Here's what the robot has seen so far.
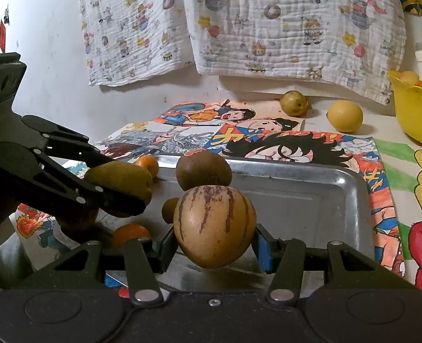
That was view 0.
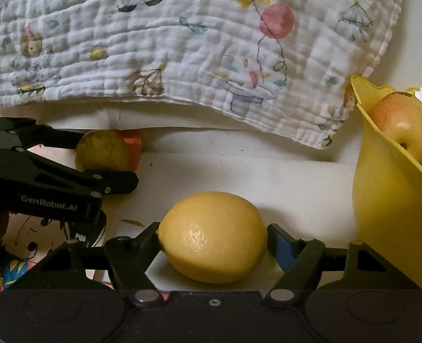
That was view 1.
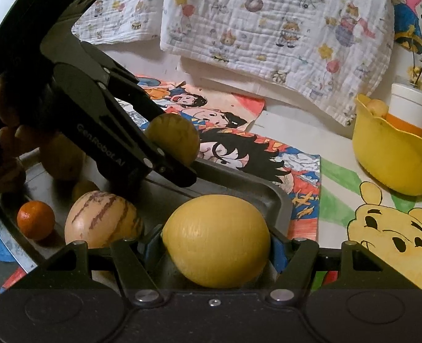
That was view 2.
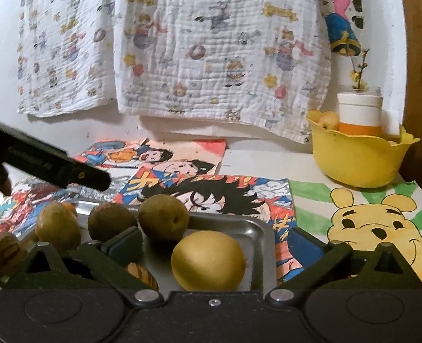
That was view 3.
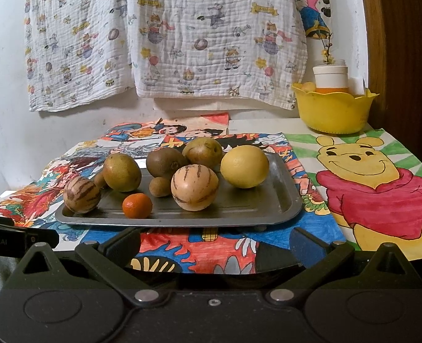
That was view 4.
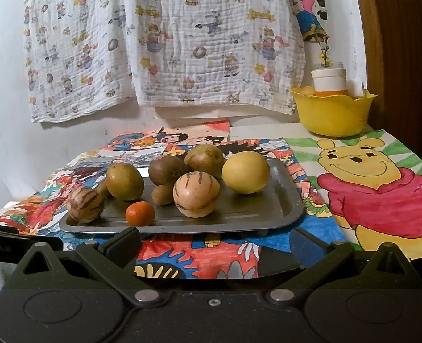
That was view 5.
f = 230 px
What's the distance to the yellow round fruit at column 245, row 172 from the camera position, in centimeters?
about 27.3 cm
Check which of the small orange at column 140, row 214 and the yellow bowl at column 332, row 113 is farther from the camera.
the yellow bowl
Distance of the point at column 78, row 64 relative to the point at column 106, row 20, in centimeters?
about 18.3 cm
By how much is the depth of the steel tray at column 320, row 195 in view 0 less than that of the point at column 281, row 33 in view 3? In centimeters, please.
16.6 cm
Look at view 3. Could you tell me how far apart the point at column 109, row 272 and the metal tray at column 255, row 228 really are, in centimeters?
about 20.5 cm
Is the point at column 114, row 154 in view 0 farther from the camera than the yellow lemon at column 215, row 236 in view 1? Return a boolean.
true
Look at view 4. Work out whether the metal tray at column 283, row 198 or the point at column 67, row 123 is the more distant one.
the point at column 67, row 123
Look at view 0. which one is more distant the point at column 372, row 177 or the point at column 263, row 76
the point at column 263, row 76
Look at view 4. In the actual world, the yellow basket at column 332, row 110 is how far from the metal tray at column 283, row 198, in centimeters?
about 27.8 cm
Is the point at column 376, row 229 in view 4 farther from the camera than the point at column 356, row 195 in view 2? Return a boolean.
false
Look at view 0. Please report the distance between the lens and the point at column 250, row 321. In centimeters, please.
about 4.6 cm
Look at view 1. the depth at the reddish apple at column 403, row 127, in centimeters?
about 10.5 cm
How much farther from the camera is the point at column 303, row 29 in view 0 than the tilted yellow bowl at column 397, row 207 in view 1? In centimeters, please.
28.1 cm
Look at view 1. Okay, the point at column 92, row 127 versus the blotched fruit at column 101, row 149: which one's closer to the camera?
the blotched fruit at column 101, row 149
